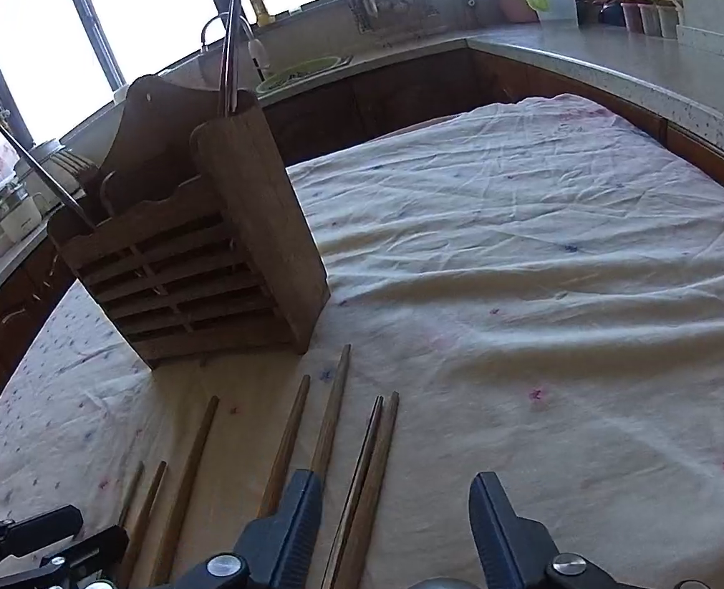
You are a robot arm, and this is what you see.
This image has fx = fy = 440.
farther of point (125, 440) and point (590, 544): point (125, 440)
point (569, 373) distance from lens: 0.178 meters
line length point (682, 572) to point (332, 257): 0.295 meters
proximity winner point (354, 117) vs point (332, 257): point (332, 257)
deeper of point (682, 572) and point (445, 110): point (445, 110)
